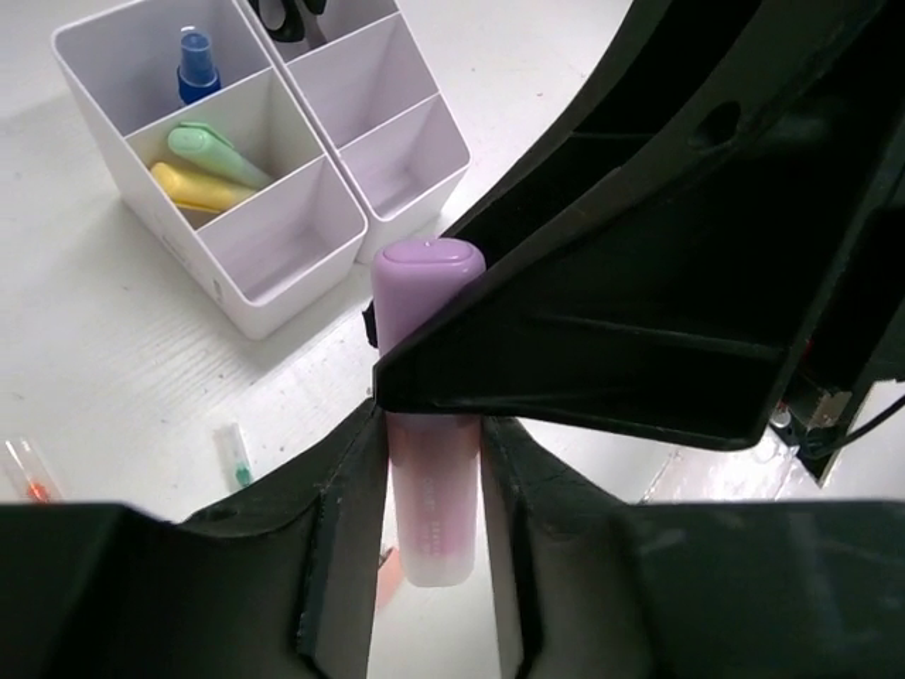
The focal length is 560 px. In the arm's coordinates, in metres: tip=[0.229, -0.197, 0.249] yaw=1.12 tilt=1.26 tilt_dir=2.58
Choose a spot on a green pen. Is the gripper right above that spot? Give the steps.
Green pen: pixel (195, 142)
Where the gripper would land: (434, 407)
Offset right in the picture ≈ -0.096 m
Offset up in the picture ≈ 0.167 m
Picture right, in the arm's axes = (cos(yaw), sin(yaw)) = (cos(1.12), sin(1.12)) = (0.436, 0.900)
Picture up, in the arm's axes = (-sin(yaw), cos(yaw)) = (-0.900, 0.436)
Move = offset right × picture right + offset up × picture up = -0.096 × (0.436, 0.900) + 0.167 × (-0.900, 0.436) = (-0.192, -0.014) m
Goal = tip + move = (0.229, -0.197) + (-0.192, -0.014) = (0.037, -0.211) m
Length of the move = √((-0.192)² + (-0.014)²) = 0.193 m
Lined up (within 0.02 m)? 0.193 ≥ 0.02, so no
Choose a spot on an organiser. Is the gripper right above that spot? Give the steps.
Organiser: pixel (269, 255)
Where the gripper would land: (434, 407)
Offset right in the picture ≈ -0.057 m
Offset up in the picture ≈ 0.158 m
Picture right, in the arm's axes = (cos(yaw), sin(yaw)) = (cos(1.12), sin(1.12)) = (0.436, 0.900)
Picture up, in the arm's axes = (-sin(yaw), cos(yaw)) = (-0.900, 0.436)
Move = offset right × picture right + offset up × picture up = -0.057 × (0.436, 0.900) + 0.158 × (-0.900, 0.436) = (-0.167, 0.018) m
Goal = tip + move = (0.229, -0.197) + (-0.167, 0.018) = (0.062, -0.179) m
Length of the move = √((-0.167)² + 0.018²) = 0.168 m
Lined up (within 0.02 m)? 0.168 ≥ 0.02, so no
